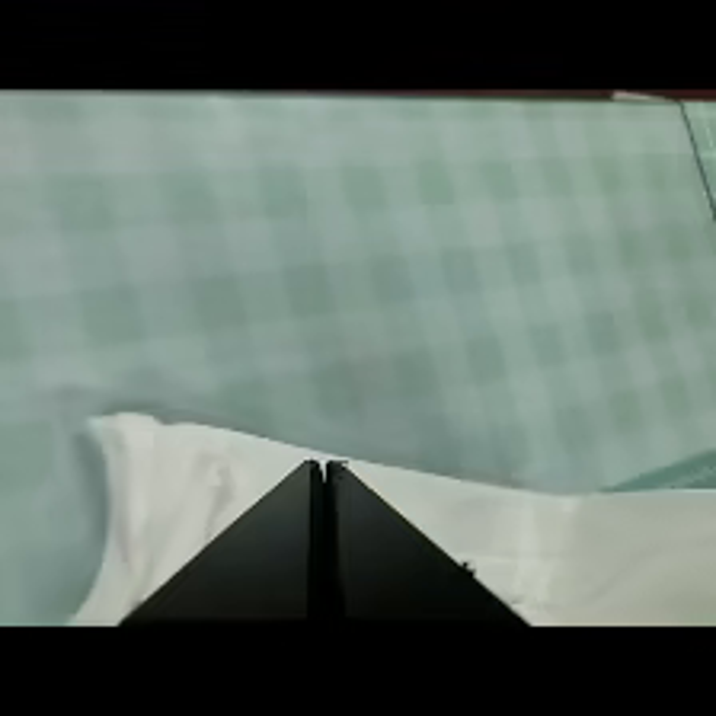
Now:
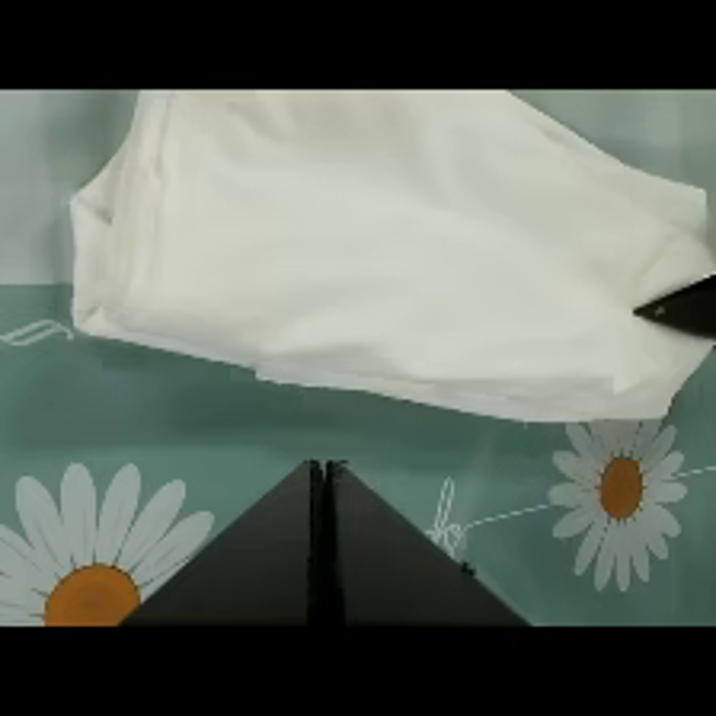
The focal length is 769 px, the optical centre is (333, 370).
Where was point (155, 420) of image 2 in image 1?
out of view
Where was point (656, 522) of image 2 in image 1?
out of view
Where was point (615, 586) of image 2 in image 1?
out of view
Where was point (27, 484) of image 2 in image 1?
out of view
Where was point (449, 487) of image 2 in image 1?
out of view
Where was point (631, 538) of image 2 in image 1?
out of view
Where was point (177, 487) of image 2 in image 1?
out of view
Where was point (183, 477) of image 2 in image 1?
out of view
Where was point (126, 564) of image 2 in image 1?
out of view
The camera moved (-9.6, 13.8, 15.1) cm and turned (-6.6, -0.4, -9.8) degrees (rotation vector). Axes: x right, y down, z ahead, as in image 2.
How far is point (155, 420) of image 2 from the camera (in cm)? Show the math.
In image 1: out of view, so can't triangulate
Depth ≈ 31.9 cm
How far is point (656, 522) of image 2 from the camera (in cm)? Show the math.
In image 1: out of view, so can't triangulate
Depth ≈ 47.8 cm
